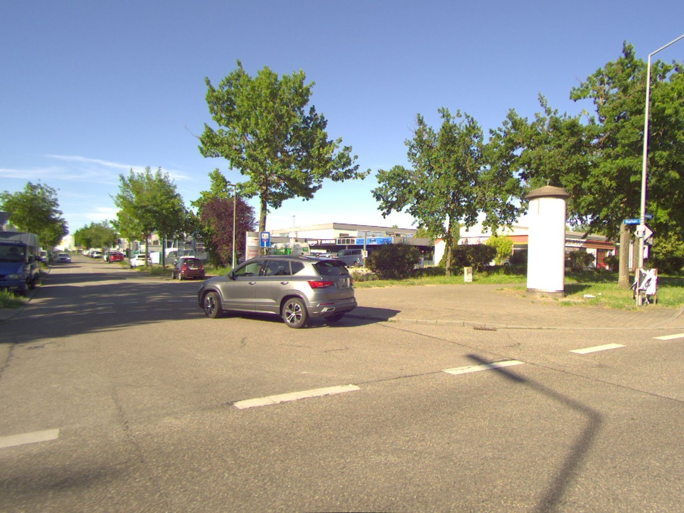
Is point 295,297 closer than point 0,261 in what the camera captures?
Yes

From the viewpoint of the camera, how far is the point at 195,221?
3651cm

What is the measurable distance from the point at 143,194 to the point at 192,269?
1365 centimetres

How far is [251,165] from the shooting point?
20.9m

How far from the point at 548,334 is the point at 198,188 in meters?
34.4

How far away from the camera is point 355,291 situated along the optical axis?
31.2ft

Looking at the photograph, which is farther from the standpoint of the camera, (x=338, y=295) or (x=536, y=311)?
(x=536, y=311)

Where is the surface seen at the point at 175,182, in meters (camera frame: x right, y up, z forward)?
(-15.63, 6.67, 40.12)

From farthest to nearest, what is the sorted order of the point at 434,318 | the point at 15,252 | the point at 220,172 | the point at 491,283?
the point at 220,172
the point at 491,283
the point at 15,252
the point at 434,318

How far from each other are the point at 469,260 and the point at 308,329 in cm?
2084

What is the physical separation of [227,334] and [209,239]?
31.3 metres

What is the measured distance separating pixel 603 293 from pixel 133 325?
1658cm

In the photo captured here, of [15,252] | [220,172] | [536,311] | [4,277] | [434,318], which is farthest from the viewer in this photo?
[220,172]

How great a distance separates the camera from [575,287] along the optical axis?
1836 cm

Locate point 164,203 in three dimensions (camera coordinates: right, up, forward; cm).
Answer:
(-1531, 439, 3694)

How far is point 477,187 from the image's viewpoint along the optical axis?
23750 millimetres

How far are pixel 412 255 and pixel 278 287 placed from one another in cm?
1587

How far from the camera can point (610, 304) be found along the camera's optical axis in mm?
13351

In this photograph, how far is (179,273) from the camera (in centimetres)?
2851

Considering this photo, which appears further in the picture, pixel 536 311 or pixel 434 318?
pixel 536 311

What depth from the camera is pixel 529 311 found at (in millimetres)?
11631

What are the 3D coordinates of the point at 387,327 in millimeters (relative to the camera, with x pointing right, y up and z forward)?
(1024, -1528, 9417)

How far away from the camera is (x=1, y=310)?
1161cm
